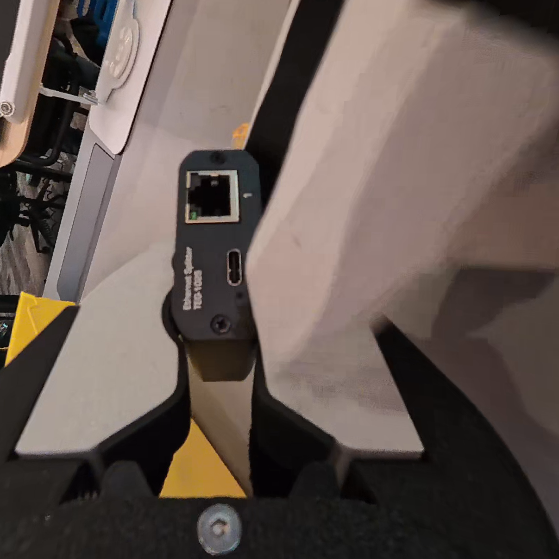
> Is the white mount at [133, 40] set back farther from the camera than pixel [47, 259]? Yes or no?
no
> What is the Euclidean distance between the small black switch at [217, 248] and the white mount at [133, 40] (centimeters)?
47.2
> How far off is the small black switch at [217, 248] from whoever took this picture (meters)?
0.084
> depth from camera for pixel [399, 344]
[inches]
3.5
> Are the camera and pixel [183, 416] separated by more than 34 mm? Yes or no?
yes
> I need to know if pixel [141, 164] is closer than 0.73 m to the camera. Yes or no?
yes
